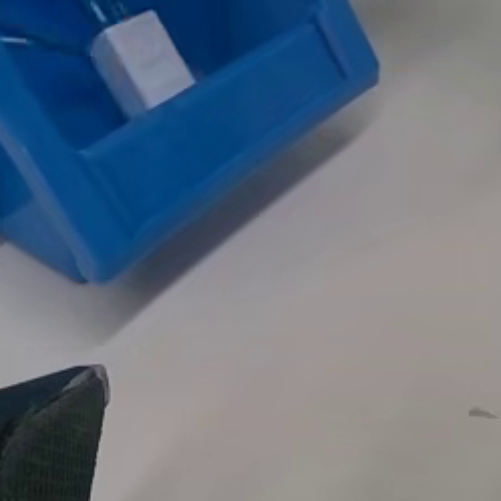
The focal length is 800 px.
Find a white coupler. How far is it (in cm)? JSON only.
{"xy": [141, 55], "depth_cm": 24.2}
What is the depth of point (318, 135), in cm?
26.8
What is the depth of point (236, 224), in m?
0.237
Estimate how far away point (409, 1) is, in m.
0.330
